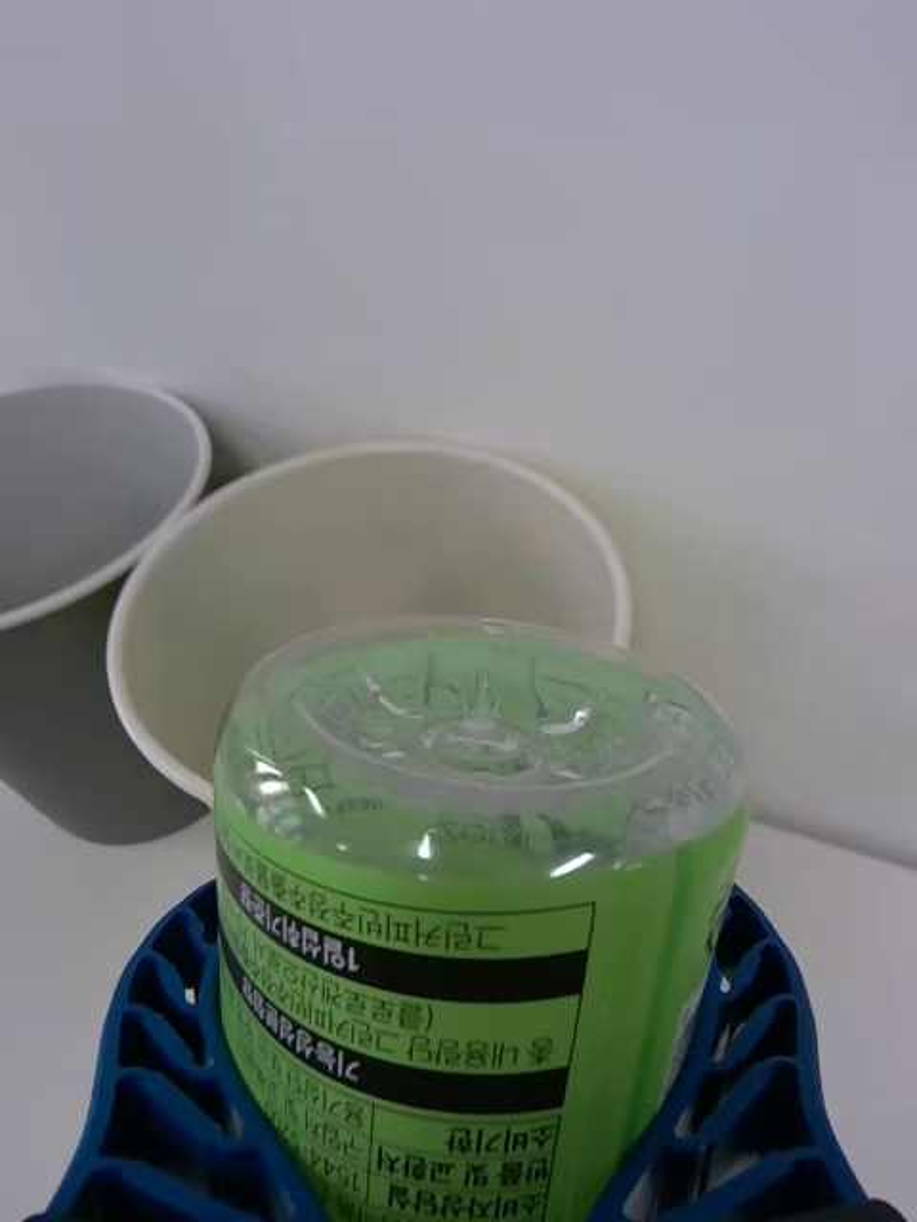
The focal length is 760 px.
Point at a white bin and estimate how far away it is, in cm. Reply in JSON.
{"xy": [363, 552], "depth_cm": 39.8}
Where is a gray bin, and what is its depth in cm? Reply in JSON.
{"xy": [88, 552], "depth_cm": 49.1}
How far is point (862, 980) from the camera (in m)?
0.404
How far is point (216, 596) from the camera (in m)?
0.357
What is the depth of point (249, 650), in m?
0.382
